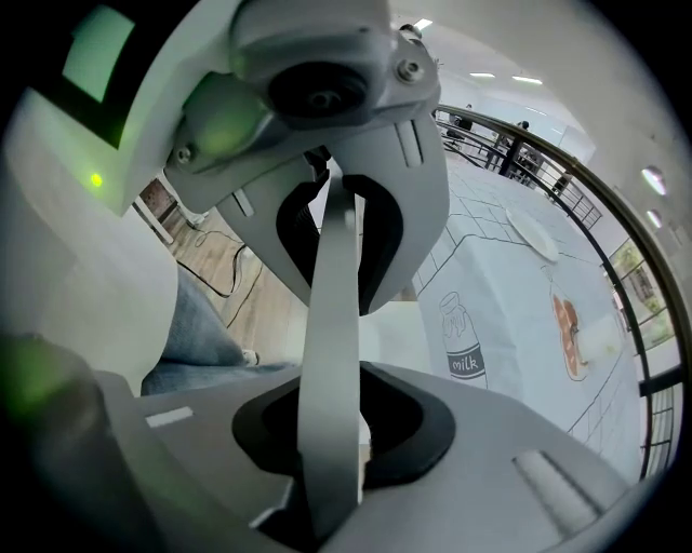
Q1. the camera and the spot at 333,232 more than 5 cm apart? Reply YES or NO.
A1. YES

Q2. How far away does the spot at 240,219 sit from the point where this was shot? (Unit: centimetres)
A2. 7.7 cm.

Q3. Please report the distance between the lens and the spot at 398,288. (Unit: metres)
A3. Approximately 0.106 m.

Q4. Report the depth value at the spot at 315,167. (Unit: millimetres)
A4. I'd say 64 mm.

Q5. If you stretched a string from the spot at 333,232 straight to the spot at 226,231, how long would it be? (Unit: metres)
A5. Estimated: 1.721 m.

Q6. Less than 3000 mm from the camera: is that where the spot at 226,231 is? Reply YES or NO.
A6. YES

